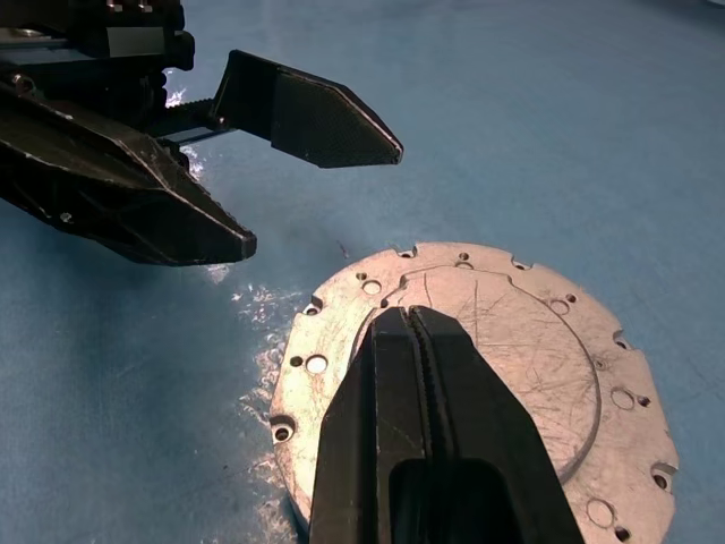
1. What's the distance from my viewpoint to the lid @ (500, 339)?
Approximately 11.3 centimeters
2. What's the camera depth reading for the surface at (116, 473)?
Approximately 12.8 centimeters
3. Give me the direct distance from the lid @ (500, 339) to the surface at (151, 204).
Approximately 8.8 centimeters
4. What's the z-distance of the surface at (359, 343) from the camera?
Approximately 11.3 centimeters
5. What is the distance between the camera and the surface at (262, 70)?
Approximately 15.8 centimeters
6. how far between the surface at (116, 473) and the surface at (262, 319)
Approximately 6.7 centimeters
